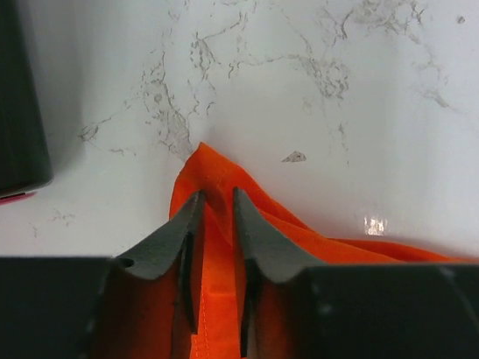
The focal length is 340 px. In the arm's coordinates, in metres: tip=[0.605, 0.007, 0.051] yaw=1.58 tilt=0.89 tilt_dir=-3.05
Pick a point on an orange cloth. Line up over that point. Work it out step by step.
Orange cloth: at (210, 164)
Where the gripper would land: (222, 193)
Offset right in the image ≈ -0.007 m
Offset up in the image ≈ 0.015 m
Image right, in the arm's axes = (cos(yaw), sin(yaw)) = (cos(1.58), sin(1.58)) = (-0.009, 1.000)
Image up, in the arm's axes = (-sin(yaw), cos(yaw)) = (-1.000, -0.009)
Move = offset right * image right + offset up * image up = -0.007 * (-0.009, 1.000) + 0.015 * (-1.000, -0.009) = (-0.015, -0.007) m
Target = tip + move = (0.605, 0.007) + (-0.015, -0.007) = (0.590, 0.000) m
Distance to move = sqrt((-0.015)^2 + (-0.007)^2) = 0.017 m
Lined up before the move (within 0.02 m)? 0.017 < 0.02, so yes
